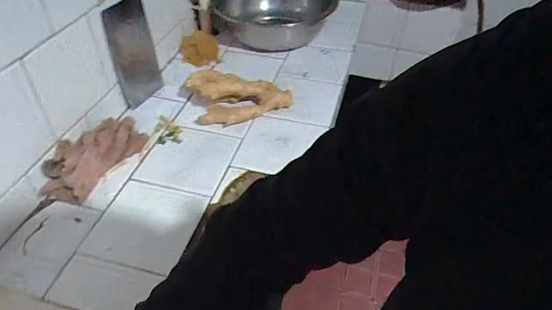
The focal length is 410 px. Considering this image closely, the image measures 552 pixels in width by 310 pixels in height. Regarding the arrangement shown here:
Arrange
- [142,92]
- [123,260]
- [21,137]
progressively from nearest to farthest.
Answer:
1. [123,260]
2. [21,137]
3. [142,92]

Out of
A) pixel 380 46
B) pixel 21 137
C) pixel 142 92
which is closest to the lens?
pixel 21 137

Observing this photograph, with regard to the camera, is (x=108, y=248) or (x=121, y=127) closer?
(x=108, y=248)

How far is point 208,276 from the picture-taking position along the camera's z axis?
38.7cm

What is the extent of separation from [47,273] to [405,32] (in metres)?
1.007

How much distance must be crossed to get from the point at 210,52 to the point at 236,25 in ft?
0.303

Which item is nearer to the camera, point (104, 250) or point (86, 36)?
point (104, 250)

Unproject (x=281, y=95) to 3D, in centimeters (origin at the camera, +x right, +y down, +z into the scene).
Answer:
(1.2, -11.7, 81.3)

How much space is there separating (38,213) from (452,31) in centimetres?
113.2

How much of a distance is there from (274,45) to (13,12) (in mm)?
514

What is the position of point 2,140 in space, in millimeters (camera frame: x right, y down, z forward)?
(-419, -22, 634)

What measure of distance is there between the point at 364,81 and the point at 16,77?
2.846 ft

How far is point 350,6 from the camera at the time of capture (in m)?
1.033

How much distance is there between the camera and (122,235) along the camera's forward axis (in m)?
0.623

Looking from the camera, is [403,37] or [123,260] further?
[403,37]

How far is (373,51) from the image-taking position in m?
1.113

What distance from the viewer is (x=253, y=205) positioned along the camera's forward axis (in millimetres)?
360

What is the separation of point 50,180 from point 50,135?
8.7 cm

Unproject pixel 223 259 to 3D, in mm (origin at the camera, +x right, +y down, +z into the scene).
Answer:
(-48, 96, 382)

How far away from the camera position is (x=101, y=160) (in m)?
0.698

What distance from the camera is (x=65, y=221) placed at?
635 mm

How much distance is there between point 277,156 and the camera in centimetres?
73.5

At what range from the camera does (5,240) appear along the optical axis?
1.969 ft
